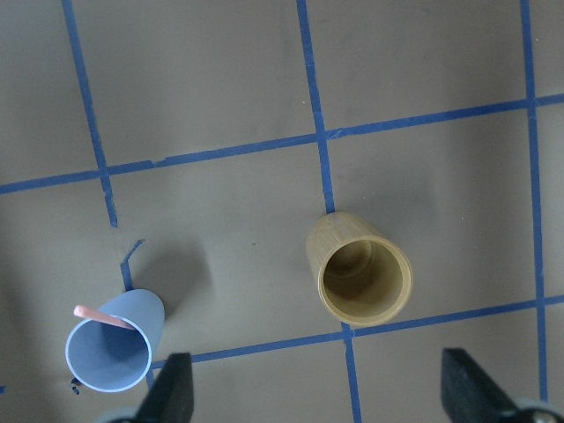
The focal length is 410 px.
> What depth does the camera see the point at (539, 43) at?
A. 96 cm
B. 208 cm
C. 44 cm
D. 20 cm
C
> What depth does the camera see the point at (98, 108) at?
A. 95 cm
B. 44 cm
C. 65 cm
B
> What depth does the camera see the point at (389, 364) at?
A. 85 cm
B. 50 cm
B
> What depth does the camera see the point at (517, 14) at?
A. 122 cm
B. 203 cm
C. 43 cm
D. 73 cm
C
> What depth does the camera see the point at (282, 270) at?
A. 74 cm
B. 180 cm
C. 116 cm
D. 48 cm
D
> What depth does the camera see the point at (321, 128) at?
A. 79 cm
B. 45 cm
B
> I'd like to know the distance between the point at (389, 364) and the point at (98, 108).
A. 180 cm
B. 23 cm
C. 90 cm
D. 45 cm
D
